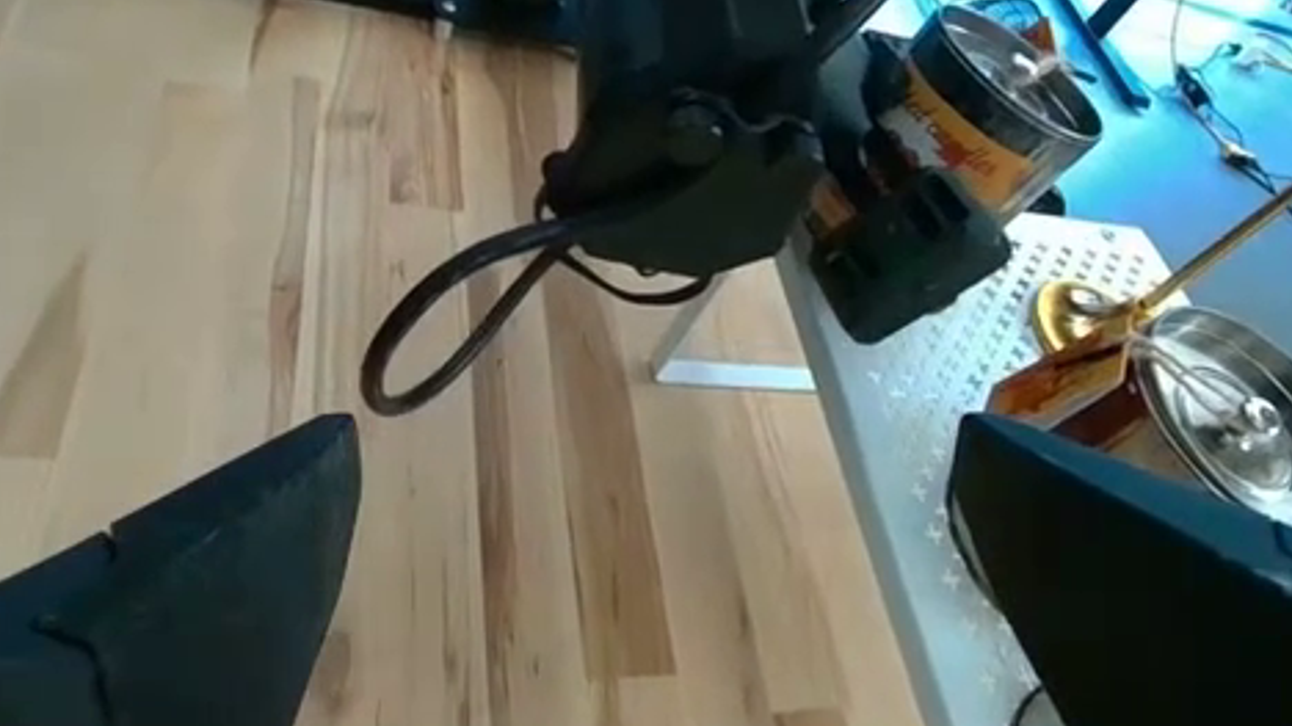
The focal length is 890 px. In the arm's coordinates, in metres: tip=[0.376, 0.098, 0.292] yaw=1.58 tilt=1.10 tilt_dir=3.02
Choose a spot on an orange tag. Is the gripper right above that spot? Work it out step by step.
Orange tag: at (1075, 376)
Where the gripper would land: below the picture
Error right in the picture ≈ 0.158 m
Error up in the picture ≈ 0.097 m
Picture right, in the arm's axes = (cos(yaw), sin(yaw)) = (cos(1.58), sin(1.58)) = (-0.009, 1.000)
Picture up, in the arm's axes = (-sin(yaw), cos(yaw)) = (-1.000, -0.009)
Move = error right × picture right + error up × picture up = 0.158 × (-0.009, 1.000) + 0.097 × (-1.000, -0.009) = (-0.098, 0.157) m
Goal = tip + move = (0.376, 0.098) + (-0.098, 0.157) = (0.278, 0.255) m
Distance to move = √((-0.098)² + 0.157²) = 0.185 m
Lined up (within 0.02 m)? 0.185 ≥ 0.02, so no
